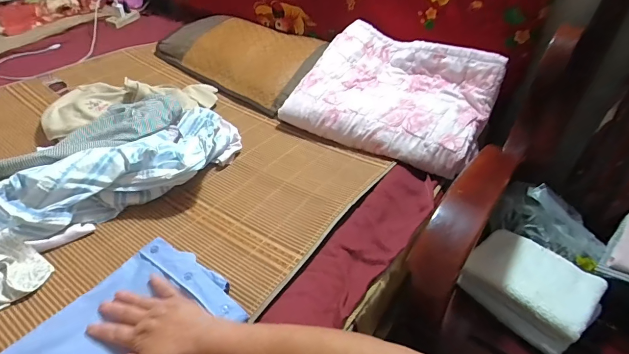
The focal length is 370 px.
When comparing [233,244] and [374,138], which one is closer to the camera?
[233,244]

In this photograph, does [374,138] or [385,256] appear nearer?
[385,256]

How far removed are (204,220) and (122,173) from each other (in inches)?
6.61

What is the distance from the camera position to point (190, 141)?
757 mm

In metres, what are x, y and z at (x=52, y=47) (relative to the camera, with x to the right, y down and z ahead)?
(-0.897, -0.444, 1.275)

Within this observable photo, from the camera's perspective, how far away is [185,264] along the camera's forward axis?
56.6 cm

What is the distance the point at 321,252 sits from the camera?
619 millimetres

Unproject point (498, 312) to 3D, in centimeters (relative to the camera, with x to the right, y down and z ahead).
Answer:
(32.4, 23.8, 65.5)

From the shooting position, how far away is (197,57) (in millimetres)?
1155

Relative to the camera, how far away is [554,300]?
0.608m

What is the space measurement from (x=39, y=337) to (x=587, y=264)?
0.963m

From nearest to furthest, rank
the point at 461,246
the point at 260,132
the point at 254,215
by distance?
the point at 461,246 → the point at 254,215 → the point at 260,132

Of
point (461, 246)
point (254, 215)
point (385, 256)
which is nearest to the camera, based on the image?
point (461, 246)

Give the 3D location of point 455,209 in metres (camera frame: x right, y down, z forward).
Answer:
(0.227, 0.052, 0.599)

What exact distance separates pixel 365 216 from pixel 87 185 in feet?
1.617

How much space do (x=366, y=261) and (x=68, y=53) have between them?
123.4 centimetres

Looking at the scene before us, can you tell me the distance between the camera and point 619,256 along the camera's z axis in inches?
28.12

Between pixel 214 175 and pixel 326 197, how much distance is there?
0.251m

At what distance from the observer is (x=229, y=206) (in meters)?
0.716

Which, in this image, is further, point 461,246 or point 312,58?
point 312,58

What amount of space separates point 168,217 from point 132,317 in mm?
228

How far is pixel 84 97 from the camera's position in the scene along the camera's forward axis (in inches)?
37.04

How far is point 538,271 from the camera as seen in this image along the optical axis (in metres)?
0.655
